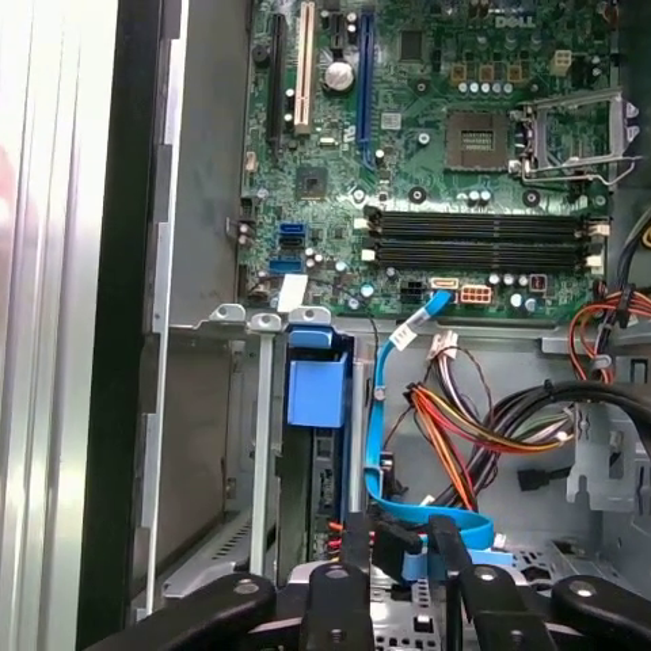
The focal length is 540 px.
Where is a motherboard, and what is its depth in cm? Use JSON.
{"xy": [437, 141], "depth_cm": 35.7}
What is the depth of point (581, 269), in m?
0.344
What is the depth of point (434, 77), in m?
0.359
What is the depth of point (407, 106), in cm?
36.0
